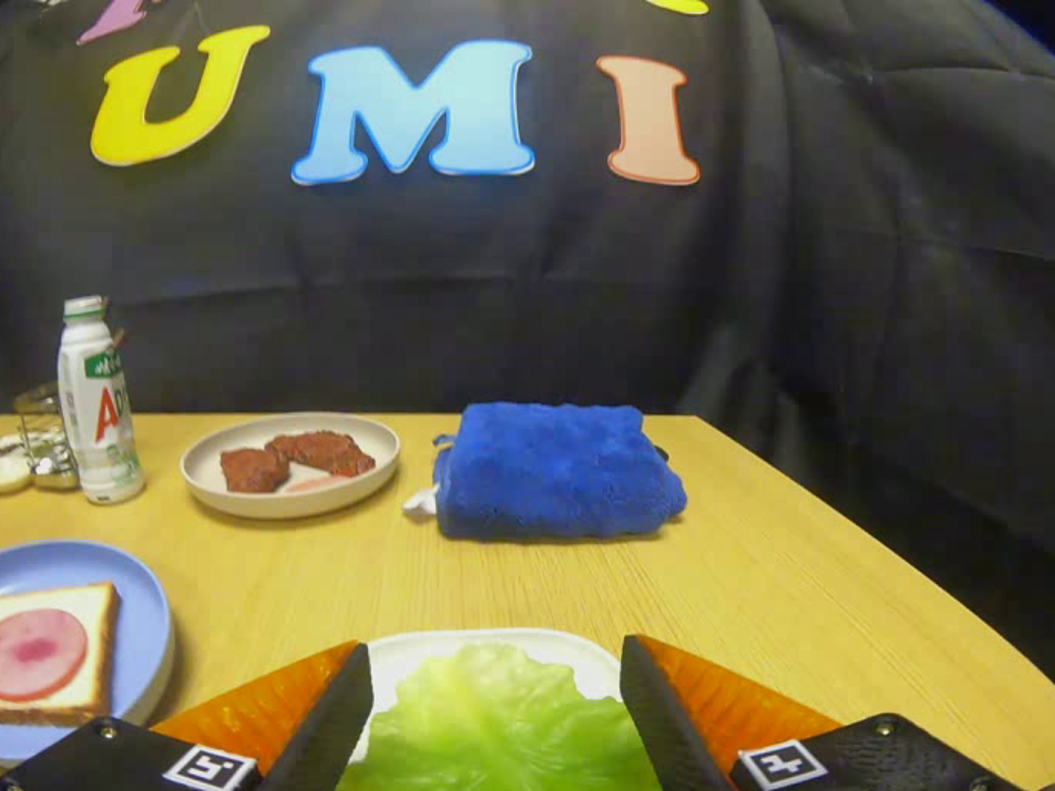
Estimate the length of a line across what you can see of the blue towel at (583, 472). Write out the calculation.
Physical span ≈ 18.5 cm
Opposite edges: (434, 472), (673, 472)
Apparent span = 673 − 434 = 239 px
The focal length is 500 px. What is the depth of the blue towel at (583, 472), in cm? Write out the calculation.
Distance from the camera = focal length × physical span / apparent span = 500 × 18.5 / 239 = 38.7 cm
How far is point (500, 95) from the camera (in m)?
0.60
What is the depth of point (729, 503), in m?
0.45
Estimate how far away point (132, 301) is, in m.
0.61
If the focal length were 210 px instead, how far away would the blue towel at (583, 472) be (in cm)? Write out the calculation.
Distance from the camera = focal length × physical span / apparent span = 210 × 18.5 / 239 = 16.3 cm
